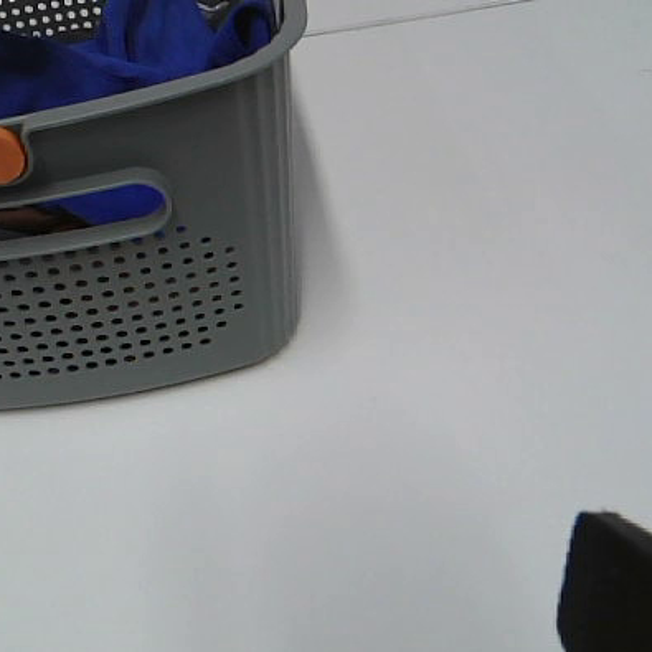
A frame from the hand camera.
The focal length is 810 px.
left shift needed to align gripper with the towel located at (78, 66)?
Yes
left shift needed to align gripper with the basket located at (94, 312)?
Yes
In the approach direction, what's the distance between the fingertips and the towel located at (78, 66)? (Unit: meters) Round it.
Around 0.42 meters
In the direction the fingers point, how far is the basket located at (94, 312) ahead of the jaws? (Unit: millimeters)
Around 282 millimeters
